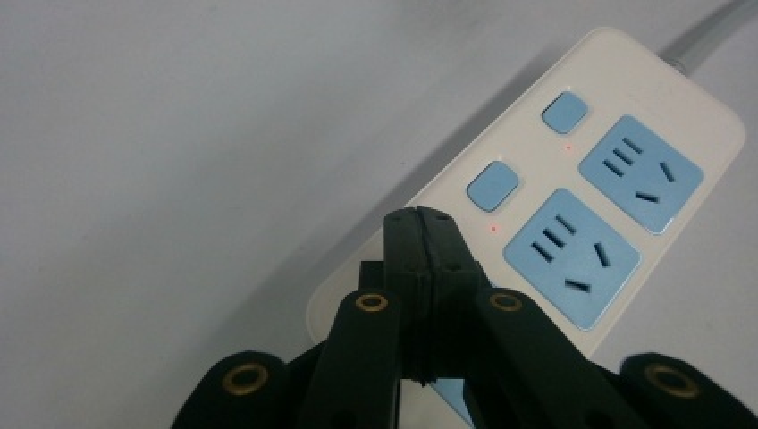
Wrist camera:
the blue switch at pixel [494, 186] est. width: 12mm
d(the strip at pixel [624, 179], the blue switch at pixel [494, 186]): 46mm
